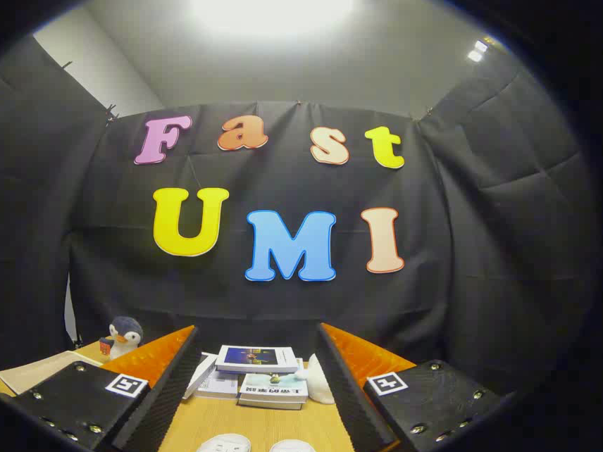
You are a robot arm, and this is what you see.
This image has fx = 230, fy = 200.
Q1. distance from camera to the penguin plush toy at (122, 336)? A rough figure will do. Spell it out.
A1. four hundred twenty-four millimetres

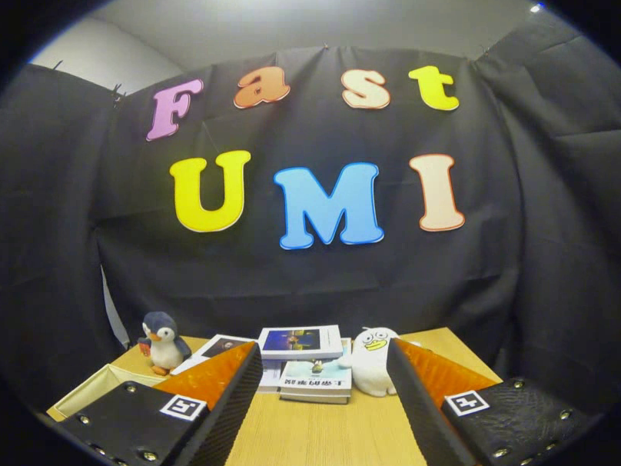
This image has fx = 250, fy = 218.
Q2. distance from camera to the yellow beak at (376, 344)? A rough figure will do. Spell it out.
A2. five hundred seventeen millimetres

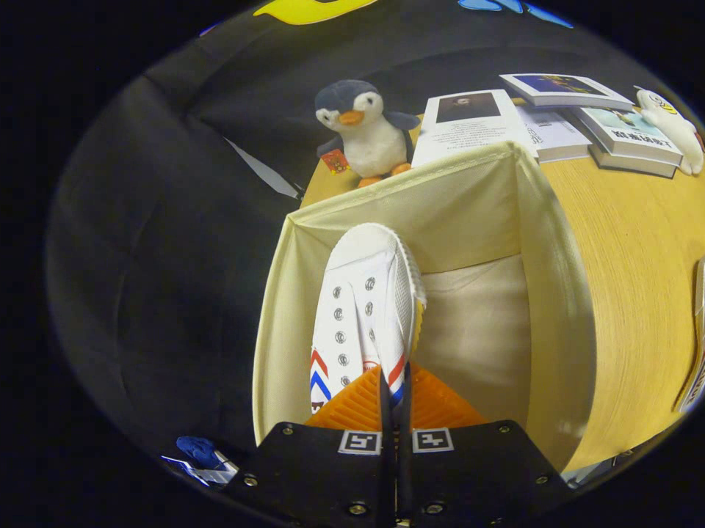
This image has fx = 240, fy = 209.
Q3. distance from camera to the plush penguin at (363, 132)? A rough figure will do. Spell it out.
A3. three hundred thirty-two millimetres

